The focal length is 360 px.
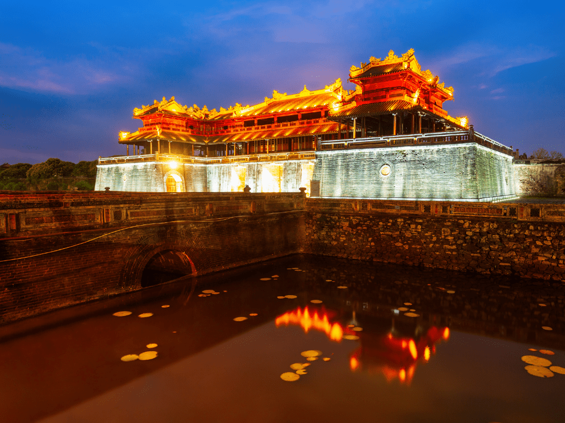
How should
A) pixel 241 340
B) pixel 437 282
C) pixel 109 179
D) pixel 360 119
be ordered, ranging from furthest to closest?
pixel 109 179 > pixel 360 119 > pixel 437 282 > pixel 241 340

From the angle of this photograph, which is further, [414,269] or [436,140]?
[436,140]

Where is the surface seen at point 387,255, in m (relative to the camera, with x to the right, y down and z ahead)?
(4.39, 1.84, 15.01)

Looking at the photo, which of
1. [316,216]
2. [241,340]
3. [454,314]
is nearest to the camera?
[241,340]

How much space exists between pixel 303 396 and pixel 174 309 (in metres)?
4.79

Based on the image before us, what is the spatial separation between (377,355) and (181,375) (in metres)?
3.71

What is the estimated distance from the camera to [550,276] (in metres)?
12.0

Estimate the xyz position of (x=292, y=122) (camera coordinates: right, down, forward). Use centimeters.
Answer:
(88, -756, 3038)

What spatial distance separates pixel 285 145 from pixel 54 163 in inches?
1147

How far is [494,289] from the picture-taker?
11.3 metres

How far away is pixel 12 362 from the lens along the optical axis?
640cm

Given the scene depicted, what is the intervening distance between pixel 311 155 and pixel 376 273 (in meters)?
13.6

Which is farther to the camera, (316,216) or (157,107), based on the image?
(157,107)

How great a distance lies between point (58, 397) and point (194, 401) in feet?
6.73

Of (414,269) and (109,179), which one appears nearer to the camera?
(414,269)

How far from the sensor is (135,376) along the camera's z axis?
6043mm

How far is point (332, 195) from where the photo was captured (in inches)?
858

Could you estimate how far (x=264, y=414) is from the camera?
16.9 feet

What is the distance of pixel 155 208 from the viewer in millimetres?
10727

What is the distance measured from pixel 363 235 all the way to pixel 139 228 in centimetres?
929

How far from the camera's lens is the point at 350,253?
15.9 meters

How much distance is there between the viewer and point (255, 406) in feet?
17.4

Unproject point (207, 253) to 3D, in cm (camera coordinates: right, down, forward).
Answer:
(-263, 145, 1250)
